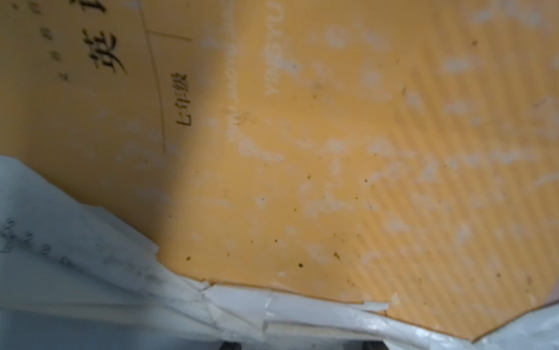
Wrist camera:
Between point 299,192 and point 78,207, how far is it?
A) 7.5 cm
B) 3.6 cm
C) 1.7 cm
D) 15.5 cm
A) 7.5 cm
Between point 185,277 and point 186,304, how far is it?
0.8 cm
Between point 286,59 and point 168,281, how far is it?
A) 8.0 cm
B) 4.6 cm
A) 8.0 cm
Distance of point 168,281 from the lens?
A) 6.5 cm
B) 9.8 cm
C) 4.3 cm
B) 9.8 cm
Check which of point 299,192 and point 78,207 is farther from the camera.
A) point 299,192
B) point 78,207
B) point 78,207
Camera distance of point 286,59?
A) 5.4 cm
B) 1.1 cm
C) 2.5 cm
A) 5.4 cm
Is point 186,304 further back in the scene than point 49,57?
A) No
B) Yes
B) Yes
